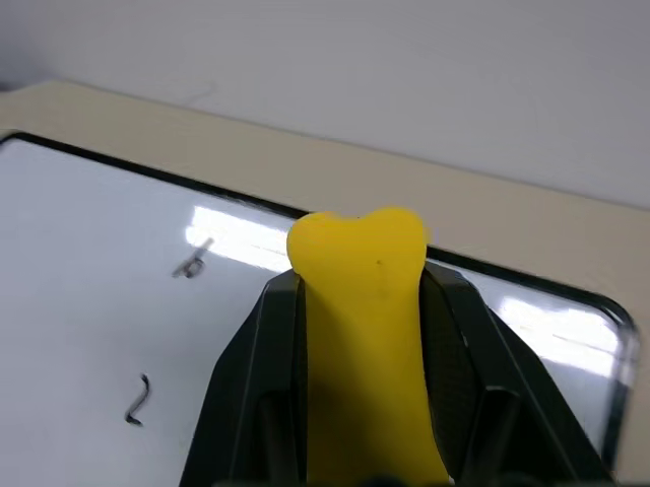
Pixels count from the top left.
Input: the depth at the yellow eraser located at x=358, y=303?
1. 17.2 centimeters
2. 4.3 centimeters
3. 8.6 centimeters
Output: 3. 8.6 centimeters
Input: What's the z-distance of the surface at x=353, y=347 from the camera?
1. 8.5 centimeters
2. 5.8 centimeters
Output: 1. 8.5 centimeters
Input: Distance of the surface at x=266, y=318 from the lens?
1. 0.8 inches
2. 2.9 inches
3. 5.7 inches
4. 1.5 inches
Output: 2. 2.9 inches
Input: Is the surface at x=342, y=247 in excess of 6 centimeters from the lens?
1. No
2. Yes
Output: 2. Yes
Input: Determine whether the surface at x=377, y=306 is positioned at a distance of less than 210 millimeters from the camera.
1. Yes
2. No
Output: 1. Yes
